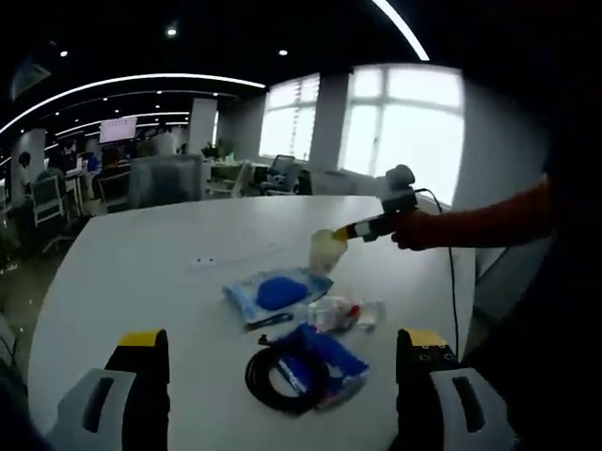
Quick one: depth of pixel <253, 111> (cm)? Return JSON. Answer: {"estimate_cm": 440.9}
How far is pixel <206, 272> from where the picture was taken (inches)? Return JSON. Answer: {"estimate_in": 17.3}
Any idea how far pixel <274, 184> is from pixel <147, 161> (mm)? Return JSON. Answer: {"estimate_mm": 1951}
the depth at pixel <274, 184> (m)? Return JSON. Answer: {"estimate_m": 2.689}
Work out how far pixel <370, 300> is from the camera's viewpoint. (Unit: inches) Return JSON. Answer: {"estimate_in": 16.0}
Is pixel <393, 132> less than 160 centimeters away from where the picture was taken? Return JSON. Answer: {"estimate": false}
